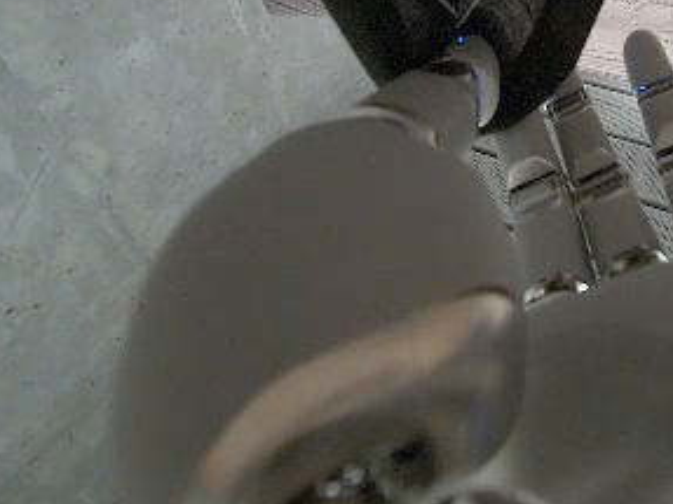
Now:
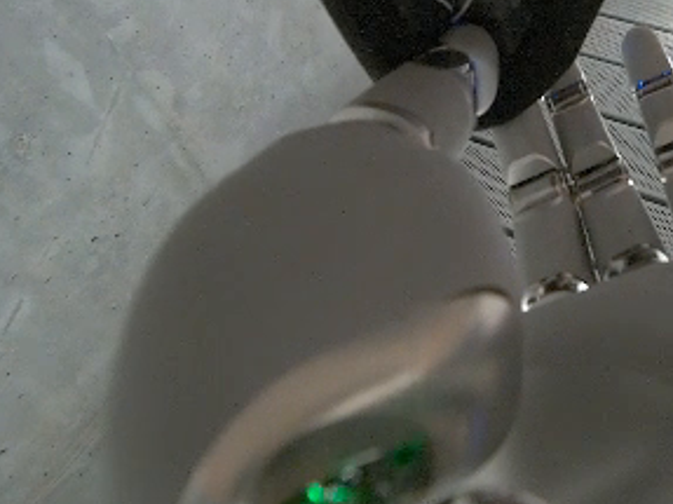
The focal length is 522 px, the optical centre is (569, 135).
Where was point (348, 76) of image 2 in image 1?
hidden
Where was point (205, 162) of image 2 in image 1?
[137, 230]
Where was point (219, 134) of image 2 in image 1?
[153, 201]
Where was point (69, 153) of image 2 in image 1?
out of view
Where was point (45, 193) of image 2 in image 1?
out of view
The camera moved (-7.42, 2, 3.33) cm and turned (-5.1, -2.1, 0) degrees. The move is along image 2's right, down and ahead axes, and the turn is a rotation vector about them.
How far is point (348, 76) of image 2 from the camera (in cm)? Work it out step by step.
In image 1: hidden, so can't triangulate
Estimated depth: about 101.6 cm
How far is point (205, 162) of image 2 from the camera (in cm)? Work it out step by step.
In image 1: (137, 230)
Lens distortion: small, but non-square pixels can throw off triangulation
Estimated depth: about 76.8 cm
